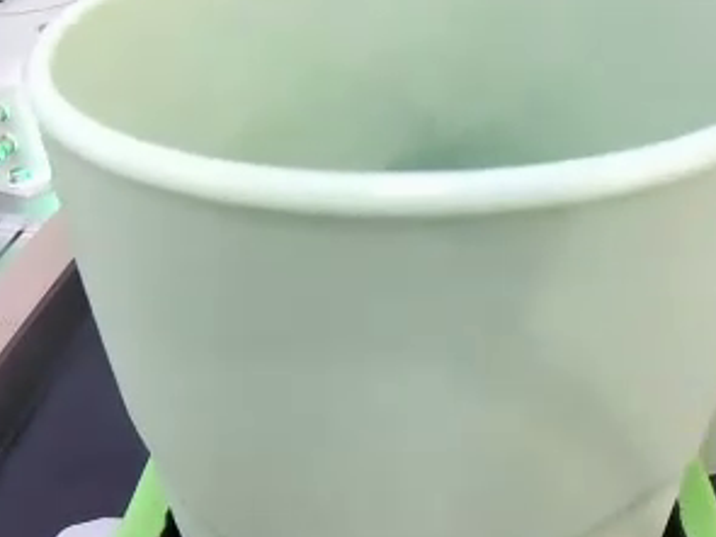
the surface at 408,154 camera range: 0.13 m.
the surface at 200,98 depth estimate: 0.11 m.
viewer distance to the surface at 275,13: 0.11 m.
lens-to-surface at 666,52 distance: 0.10 m.
the surface at 35,475 or the surface at 52,304 in front: The surface at 35,475.
